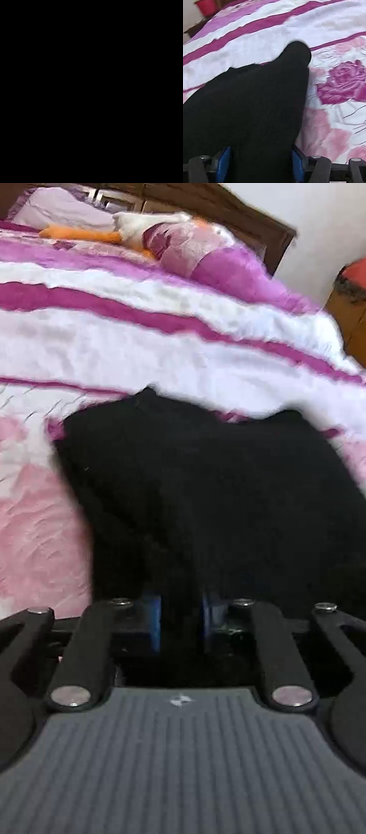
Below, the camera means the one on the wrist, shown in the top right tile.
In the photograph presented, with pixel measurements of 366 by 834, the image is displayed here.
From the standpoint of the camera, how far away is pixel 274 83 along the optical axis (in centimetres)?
19.2

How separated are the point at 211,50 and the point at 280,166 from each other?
0.609m

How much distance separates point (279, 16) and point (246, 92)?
1.590 ft

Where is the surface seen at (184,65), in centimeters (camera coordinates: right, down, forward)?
(-33.2, -10.4, 63.1)

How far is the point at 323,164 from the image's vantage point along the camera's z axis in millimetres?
87

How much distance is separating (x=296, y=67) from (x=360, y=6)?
32.3 cm

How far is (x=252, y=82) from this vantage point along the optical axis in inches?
8.05

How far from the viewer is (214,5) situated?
1953mm

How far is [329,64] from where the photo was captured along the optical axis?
0.286m

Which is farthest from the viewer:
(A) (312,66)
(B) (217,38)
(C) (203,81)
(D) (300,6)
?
(B) (217,38)

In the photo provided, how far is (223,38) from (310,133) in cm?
61.4

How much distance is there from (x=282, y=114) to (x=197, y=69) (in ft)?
1.423

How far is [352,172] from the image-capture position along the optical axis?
75mm

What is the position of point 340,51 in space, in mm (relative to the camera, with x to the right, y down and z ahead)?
(115, -71, 303)

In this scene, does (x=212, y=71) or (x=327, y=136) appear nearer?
(x=327, y=136)

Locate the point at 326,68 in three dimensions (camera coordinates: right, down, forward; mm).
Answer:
(81, -37, 281)

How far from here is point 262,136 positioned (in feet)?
0.478

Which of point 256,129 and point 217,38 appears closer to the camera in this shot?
point 256,129

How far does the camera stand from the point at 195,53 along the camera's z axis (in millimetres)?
752

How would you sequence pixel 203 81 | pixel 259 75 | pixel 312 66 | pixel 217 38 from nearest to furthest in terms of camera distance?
pixel 259 75
pixel 312 66
pixel 203 81
pixel 217 38

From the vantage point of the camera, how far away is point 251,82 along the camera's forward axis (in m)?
0.204

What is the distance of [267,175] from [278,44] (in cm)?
33.3

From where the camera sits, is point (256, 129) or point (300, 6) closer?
point (256, 129)
